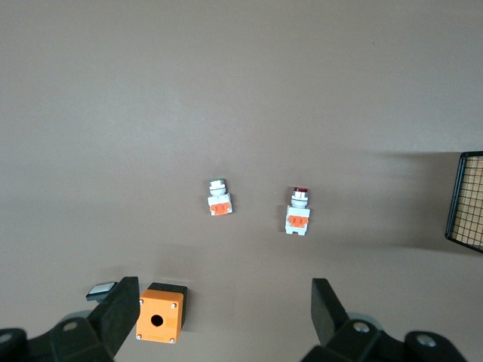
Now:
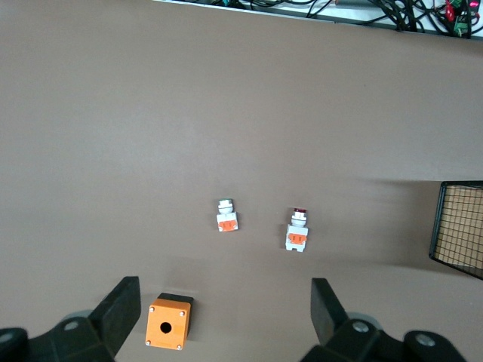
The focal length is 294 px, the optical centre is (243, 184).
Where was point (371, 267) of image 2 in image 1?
[381, 250]
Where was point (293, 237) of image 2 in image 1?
[294, 220]
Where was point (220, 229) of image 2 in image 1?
[212, 213]
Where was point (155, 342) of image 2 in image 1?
[146, 335]
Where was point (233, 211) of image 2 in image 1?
[226, 193]
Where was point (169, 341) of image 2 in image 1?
[161, 334]
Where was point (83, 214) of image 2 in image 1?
[63, 201]
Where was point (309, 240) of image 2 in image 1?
[311, 223]
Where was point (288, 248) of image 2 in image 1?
[288, 231]
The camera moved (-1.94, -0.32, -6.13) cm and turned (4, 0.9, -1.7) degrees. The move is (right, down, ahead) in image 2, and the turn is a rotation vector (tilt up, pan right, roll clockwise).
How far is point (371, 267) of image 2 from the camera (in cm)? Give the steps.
In image 1: (381, 250)
Lens distortion: small
Corrected for the turn = (381, 250) rotated by (-4, -0.9, 1.7) degrees = (376, 275)
Disparity in y = 275 - 267 = 8 px, too small to triangulate
Estimated depth ≈ 58.7 cm
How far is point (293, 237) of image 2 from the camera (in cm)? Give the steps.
In image 1: (294, 220)
Lens distortion: small
Corrected for the turn = (294, 220) rotated by (-4, -0.9, 1.7) degrees = (288, 242)
Disparity in x = 288 - 293 = -5 px, too small to triangulate
Estimated depth ≈ 56.1 cm
